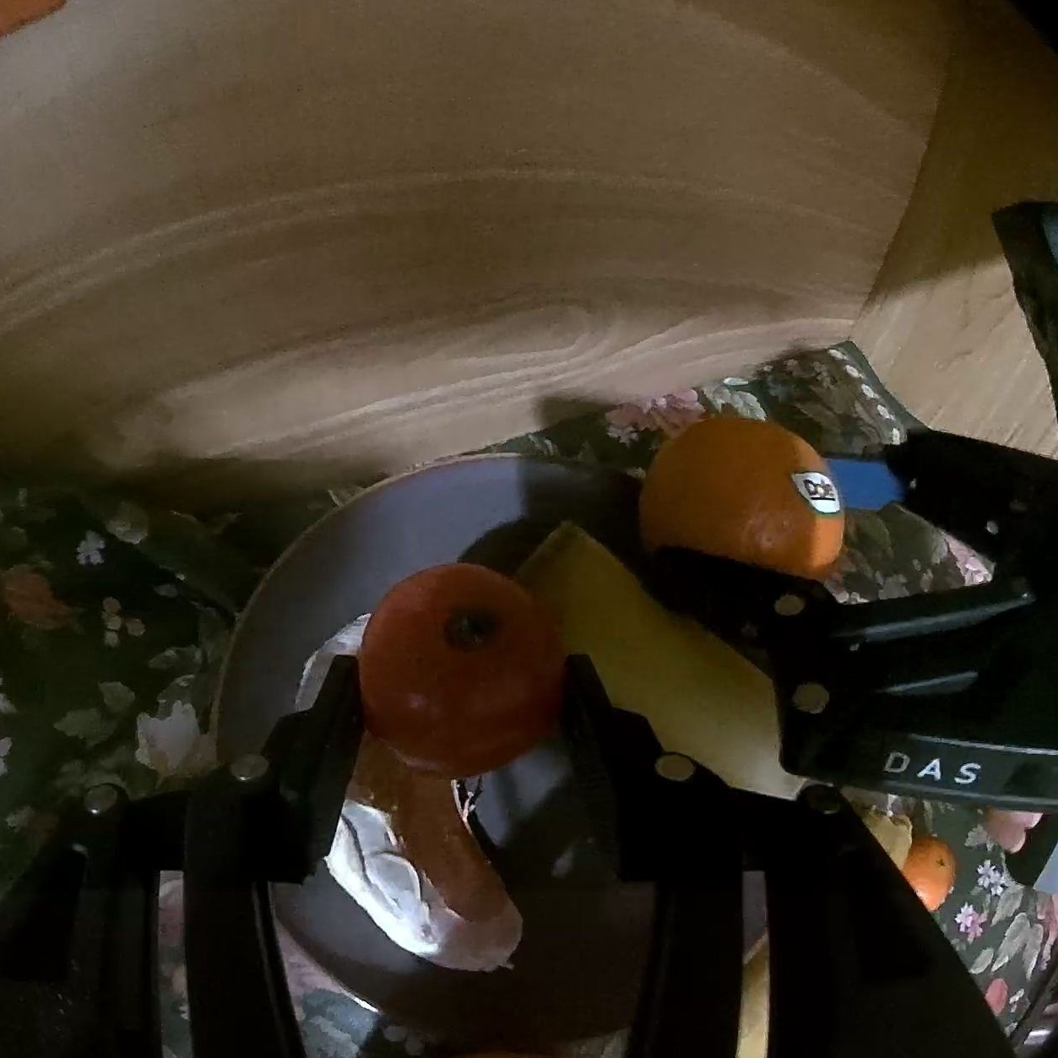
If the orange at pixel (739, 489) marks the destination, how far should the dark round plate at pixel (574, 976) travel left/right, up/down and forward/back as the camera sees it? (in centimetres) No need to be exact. right by 4; up by 13; forward by 2
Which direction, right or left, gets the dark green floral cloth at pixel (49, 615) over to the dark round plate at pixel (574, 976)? right
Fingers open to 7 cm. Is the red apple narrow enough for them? yes
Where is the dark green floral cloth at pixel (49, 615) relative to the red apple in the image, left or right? left
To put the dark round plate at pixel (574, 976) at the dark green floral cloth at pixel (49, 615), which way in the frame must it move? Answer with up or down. up
